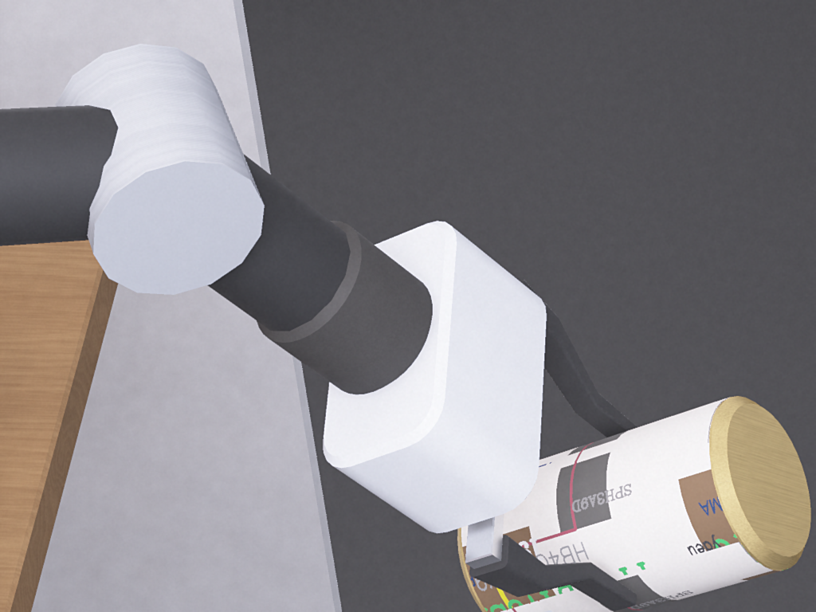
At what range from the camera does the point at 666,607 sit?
218.0 cm

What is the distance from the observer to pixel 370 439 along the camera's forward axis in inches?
32.59

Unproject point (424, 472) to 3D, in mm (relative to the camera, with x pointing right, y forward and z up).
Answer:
(5, 832, -56)

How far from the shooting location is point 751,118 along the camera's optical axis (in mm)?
2609

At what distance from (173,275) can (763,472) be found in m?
0.254

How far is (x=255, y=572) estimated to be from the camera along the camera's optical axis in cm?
184.4

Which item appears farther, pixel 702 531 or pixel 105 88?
pixel 702 531

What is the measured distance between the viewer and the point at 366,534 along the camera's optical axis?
226.4 cm

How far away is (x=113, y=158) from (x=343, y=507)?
1557mm

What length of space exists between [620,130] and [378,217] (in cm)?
27.8

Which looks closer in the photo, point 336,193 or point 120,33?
point 120,33

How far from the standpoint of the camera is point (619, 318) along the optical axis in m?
2.425

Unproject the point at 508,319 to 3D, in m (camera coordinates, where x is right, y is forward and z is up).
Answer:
(0.035, 0.864, -0.005)

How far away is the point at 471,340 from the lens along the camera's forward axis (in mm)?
842

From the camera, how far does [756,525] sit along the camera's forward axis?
0.889 meters

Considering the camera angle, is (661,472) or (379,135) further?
(379,135)

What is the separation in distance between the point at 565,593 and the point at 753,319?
151.1 cm
